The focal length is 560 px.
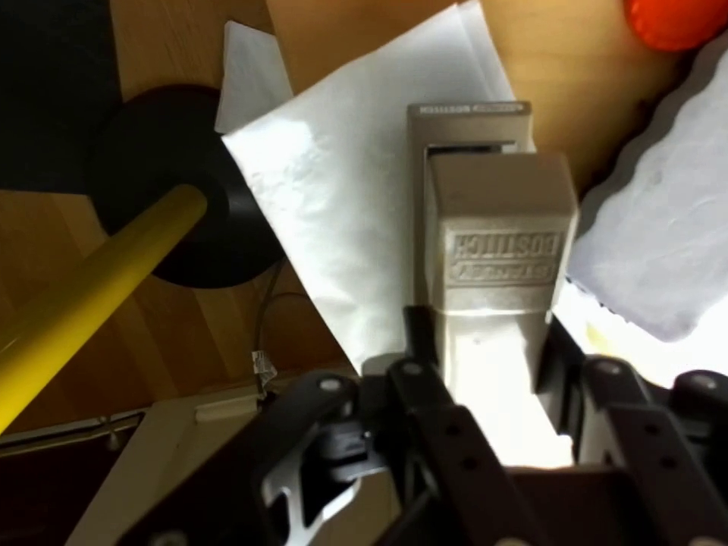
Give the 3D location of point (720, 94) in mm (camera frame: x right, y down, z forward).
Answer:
(101, -51, 156)

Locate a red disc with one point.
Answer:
[679,20]

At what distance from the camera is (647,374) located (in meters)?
0.220

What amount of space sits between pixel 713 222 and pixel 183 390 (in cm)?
111.9

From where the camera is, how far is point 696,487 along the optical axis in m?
0.080

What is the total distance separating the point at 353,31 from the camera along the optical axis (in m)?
0.171

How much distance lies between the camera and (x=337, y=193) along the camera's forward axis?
18.5 cm

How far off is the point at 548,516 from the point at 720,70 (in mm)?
137

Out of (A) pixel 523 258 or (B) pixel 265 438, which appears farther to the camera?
(A) pixel 523 258

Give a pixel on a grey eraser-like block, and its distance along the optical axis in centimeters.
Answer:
[710,174], 16.3 centimeters

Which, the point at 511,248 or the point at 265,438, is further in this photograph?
the point at 511,248

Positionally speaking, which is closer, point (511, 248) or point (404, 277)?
point (511, 248)

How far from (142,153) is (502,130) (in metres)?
0.850

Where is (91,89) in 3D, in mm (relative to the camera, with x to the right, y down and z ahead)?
(-433, -293, 901)

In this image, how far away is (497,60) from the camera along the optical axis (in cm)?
17.0

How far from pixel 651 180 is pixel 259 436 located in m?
0.134

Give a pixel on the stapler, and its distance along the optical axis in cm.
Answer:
(501, 235), 12.2 cm

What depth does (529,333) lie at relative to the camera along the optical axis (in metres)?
0.141

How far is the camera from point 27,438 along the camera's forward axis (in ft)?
3.910

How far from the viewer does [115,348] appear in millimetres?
1112
